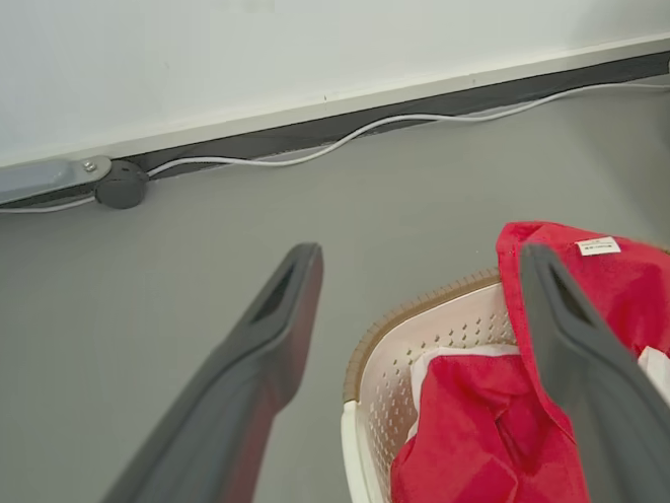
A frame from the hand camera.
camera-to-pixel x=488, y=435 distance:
32.9 centimeters.
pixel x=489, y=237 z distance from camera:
51.6 centimeters.
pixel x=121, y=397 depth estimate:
47.1 centimeters.
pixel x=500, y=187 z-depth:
55.7 centimeters.
